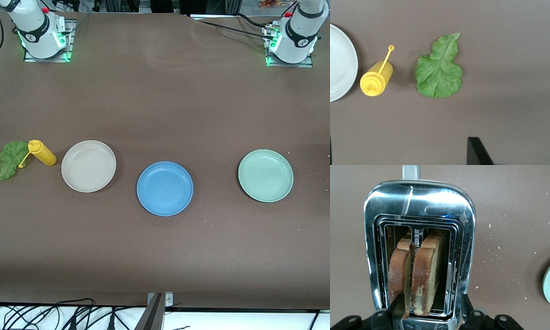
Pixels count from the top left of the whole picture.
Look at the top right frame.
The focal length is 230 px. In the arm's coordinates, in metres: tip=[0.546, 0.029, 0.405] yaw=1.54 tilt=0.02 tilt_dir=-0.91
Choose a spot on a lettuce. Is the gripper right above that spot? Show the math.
Lettuce: pixel (440, 67)
Going straight down, the gripper lands at: (412, 61)
Error right in the picture ≈ 0.066 m
Error up in the picture ≈ -0.014 m
Picture right, in the arm's axes = (cos(yaw), sin(yaw)) = (cos(1.54), sin(1.54)) = (0.031, 1.000)
Picture up, in the arm's axes = (-sin(yaw), cos(yaw)) = (-1.000, 0.031)
Move = error right × picture right + error up × picture up = 0.066 × (0.031, 1.000) + (-0.014) × (-1.000, 0.031) = (0.016, 0.066) m
Target = tip + move = (0.546, 0.029) + (0.016, 0.066) = (0.562, 0.095) m
Distance to move = √(0.016² + 0.066²) = 0.068 m
Lined up (within 0.02 m)? 0.068 ≥ 0.02, so no
